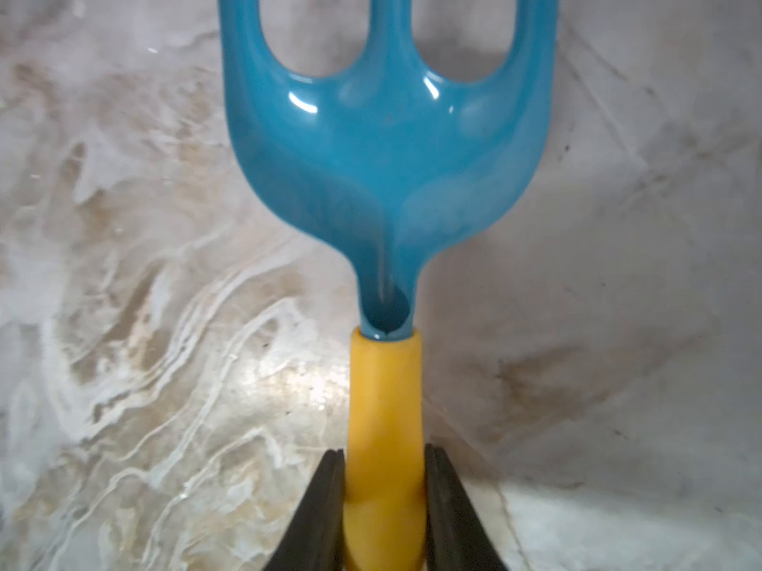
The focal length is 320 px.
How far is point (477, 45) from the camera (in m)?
0.089
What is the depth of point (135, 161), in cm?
11.5
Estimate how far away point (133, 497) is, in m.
0.140
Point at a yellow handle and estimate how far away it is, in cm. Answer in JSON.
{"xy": [384, 524], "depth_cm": 7.1}
